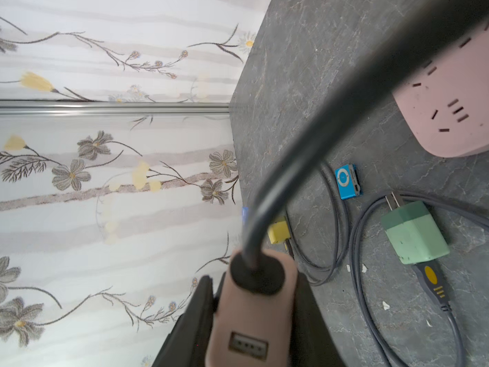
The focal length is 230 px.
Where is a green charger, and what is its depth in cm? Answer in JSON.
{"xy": [419, 244], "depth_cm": 20.1}
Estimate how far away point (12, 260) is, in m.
0.620
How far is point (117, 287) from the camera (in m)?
0.672
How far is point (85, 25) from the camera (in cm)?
53.9
